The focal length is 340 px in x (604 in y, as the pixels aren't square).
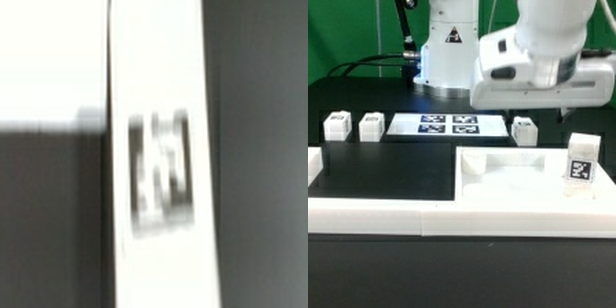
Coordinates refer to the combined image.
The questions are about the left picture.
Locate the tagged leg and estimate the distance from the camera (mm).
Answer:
[161,172], 106 mm

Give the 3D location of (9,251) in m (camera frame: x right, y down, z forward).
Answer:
(-0.054, 0.021, 0.129)

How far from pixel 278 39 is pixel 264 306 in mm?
65

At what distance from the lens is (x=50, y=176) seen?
0.442ft

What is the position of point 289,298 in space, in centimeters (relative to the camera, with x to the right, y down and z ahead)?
(5.2, 3.1, 12.6)

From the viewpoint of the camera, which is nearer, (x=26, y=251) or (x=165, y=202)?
(x=165, y=202)

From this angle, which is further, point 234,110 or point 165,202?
point 234,110

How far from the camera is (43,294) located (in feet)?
0.415

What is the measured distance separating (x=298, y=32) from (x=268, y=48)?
1.4 centimetres

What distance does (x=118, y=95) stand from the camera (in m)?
0.112

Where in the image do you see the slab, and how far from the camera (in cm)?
[5,65], 14.3 cm

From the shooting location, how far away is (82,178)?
13.5 centimetres

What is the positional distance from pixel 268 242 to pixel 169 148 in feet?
0.163

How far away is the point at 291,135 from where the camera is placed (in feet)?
0.452

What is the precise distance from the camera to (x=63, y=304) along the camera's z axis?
0.412ft

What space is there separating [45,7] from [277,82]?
3.92 inches

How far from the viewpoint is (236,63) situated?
0.471 feet

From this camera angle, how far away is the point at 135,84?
4.45 inches
